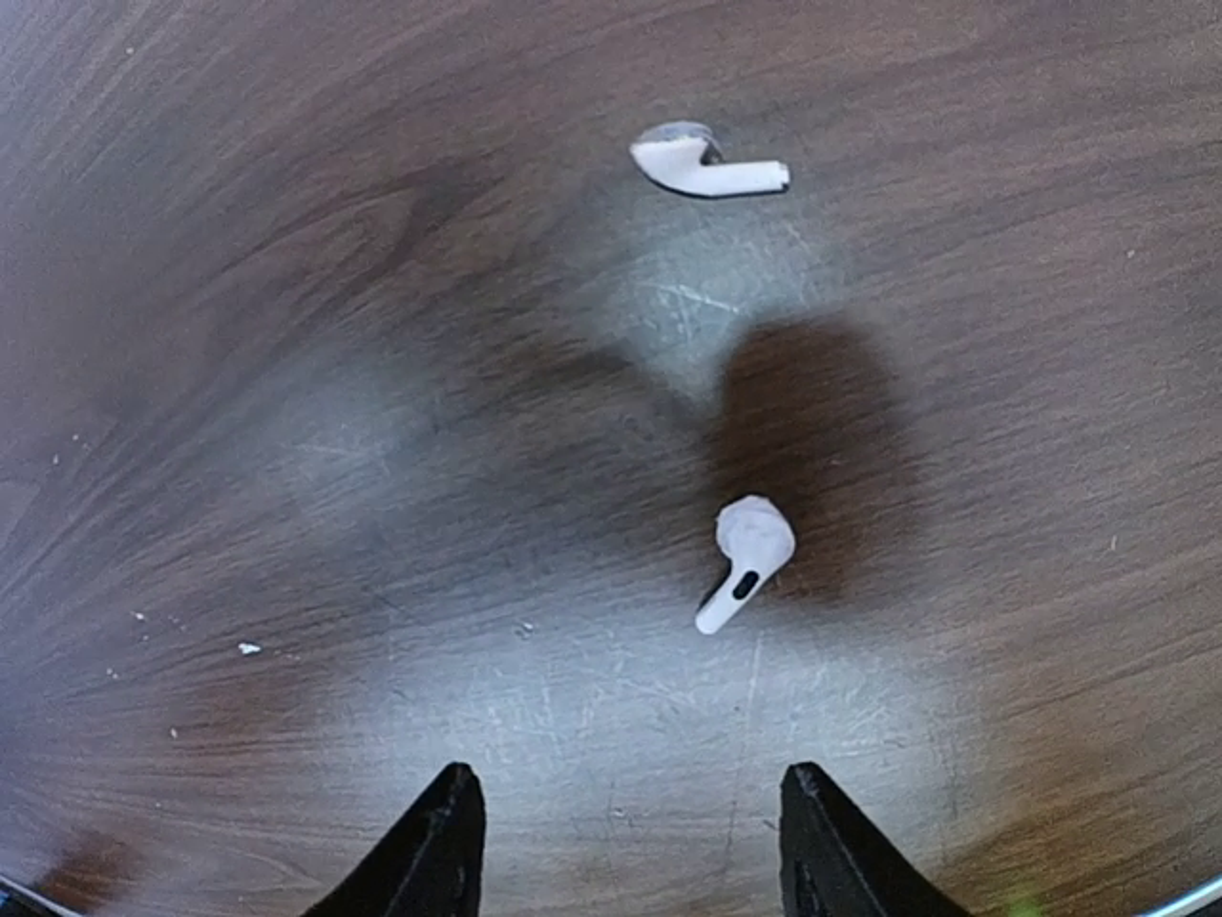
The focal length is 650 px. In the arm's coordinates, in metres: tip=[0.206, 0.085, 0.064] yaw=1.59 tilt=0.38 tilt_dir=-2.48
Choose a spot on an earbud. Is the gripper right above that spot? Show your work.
Earbud: pixel (676, 153)
Spot straight below the gripper: (685, 657)
Gap right in the picture ~ 0.000 m
Gap up in the picture ~ 0.114 m
Picture right, in the arm's axes = (cos(yaw), sin(yaw)) = (cos(1.59), sin(1.59)) = (-0.019, 1.000)
Picture up, in the arm's axes = (-sin(yaw), cos(yaw)) = (-1.000, -0.019)
Move = gap right * picture right + gap up * picture up = 0.000 * (-0.019, 1.000) + 0.114 * (-1.000, -0.019) = (-0.114, -0.002) m
Goal = tip + move = (0.206, 0.085) + (-0.114, -0.002) = (0.092, 0.083) m
Distance to move = sqrt((-0.114)**2 + (-0.002)**2) = 0.114 m
Lined up (within 0.02 m)? 0.114 >= 0.02, so no
